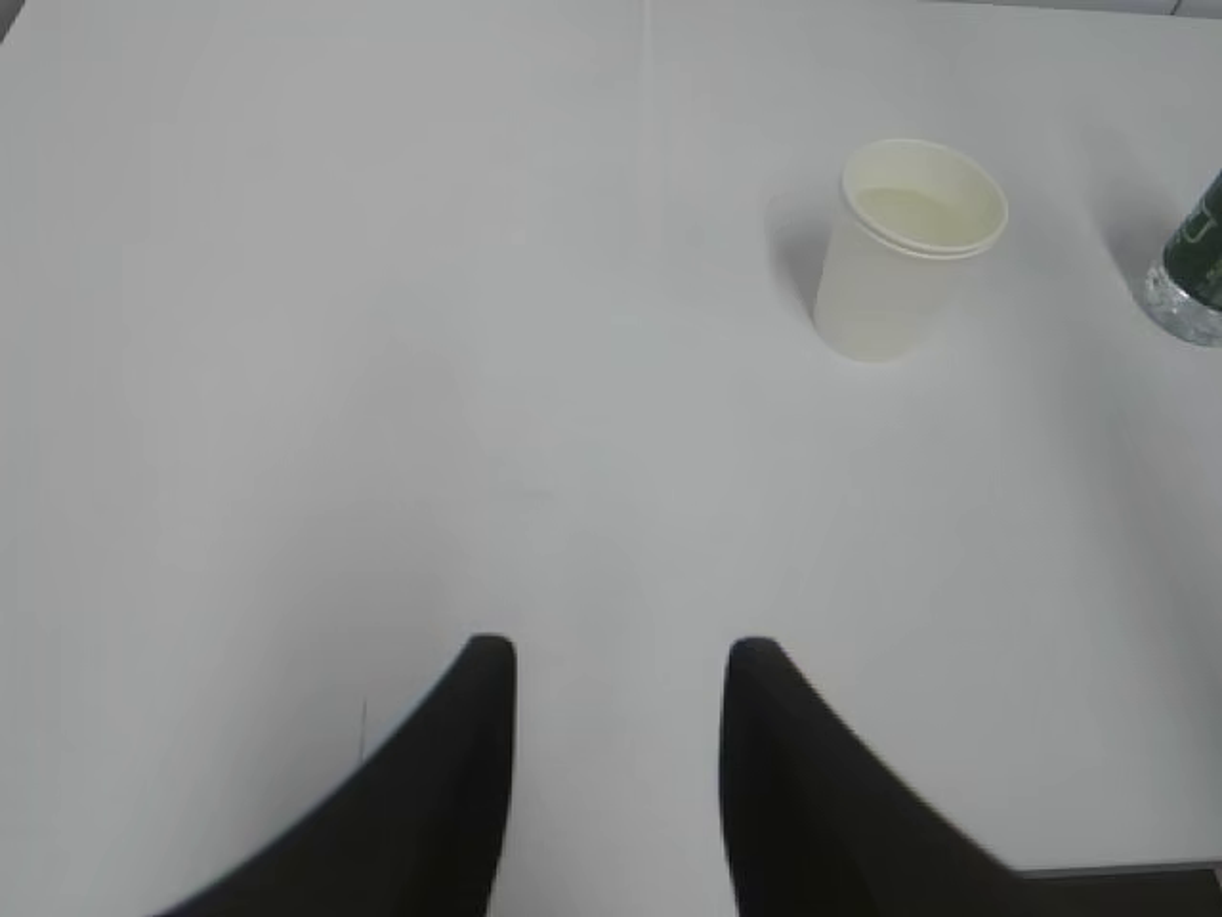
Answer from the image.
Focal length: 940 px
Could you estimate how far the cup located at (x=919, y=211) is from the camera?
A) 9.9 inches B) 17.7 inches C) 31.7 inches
B)
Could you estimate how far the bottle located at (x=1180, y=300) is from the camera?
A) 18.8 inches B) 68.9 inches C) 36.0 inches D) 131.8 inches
A)
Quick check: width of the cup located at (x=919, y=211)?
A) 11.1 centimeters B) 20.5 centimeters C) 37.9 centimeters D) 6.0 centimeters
D)
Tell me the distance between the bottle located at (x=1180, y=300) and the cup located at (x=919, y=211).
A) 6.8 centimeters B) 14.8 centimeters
B)
